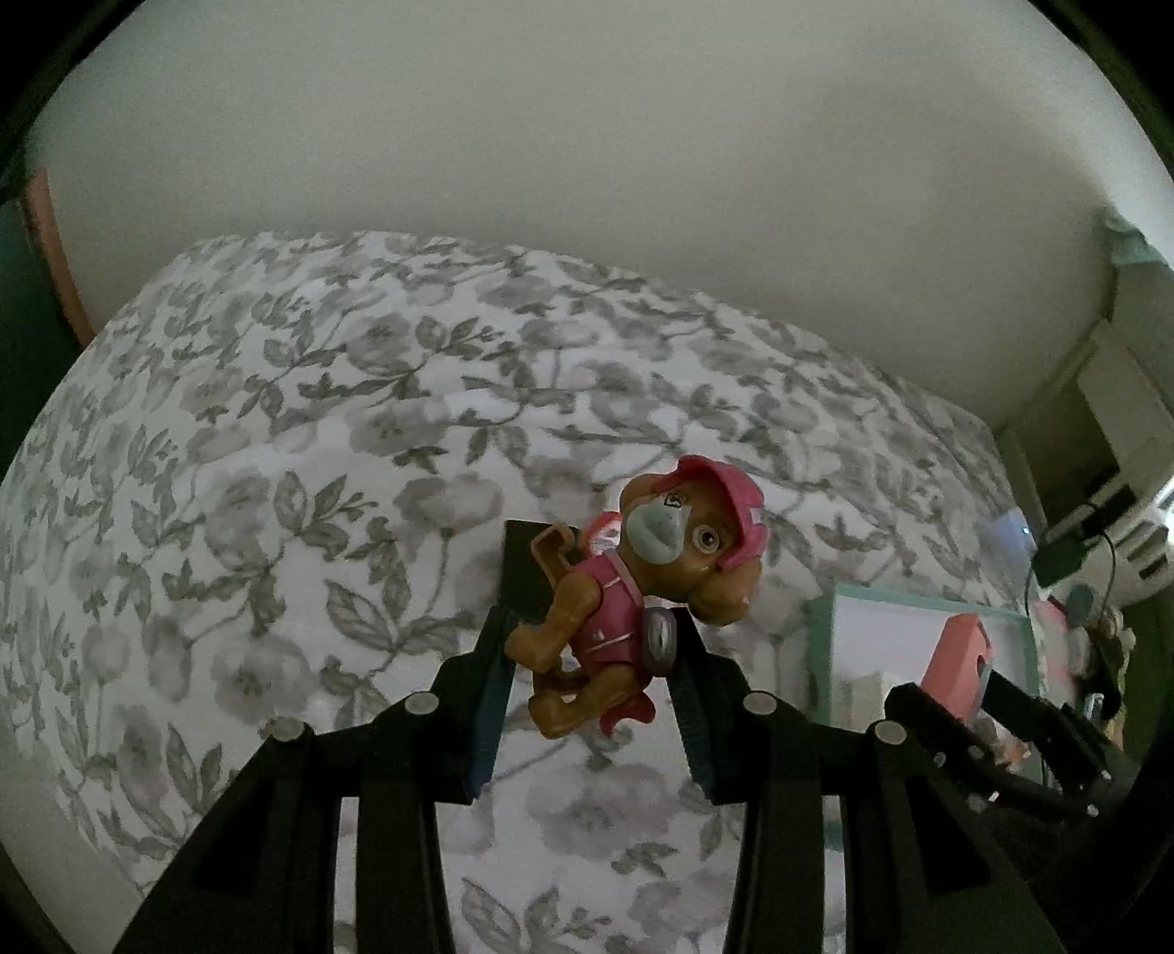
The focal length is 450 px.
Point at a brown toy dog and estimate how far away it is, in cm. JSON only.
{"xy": [690, 534], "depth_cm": 10.4}
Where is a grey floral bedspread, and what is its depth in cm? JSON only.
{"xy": [254, 508], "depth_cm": 24.5}
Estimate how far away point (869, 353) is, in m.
0.483
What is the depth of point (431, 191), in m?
0.411
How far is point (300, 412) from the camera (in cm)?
29.1
